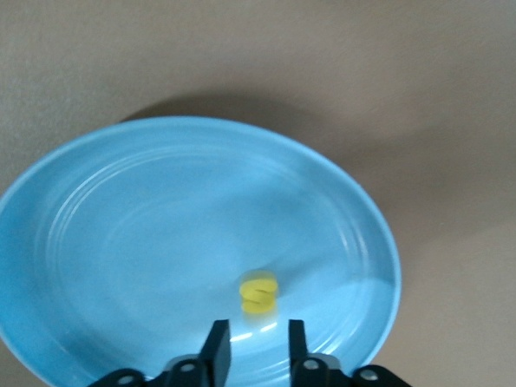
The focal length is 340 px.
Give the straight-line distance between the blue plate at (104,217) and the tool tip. around 3.7 inches
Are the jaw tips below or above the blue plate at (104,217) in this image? below
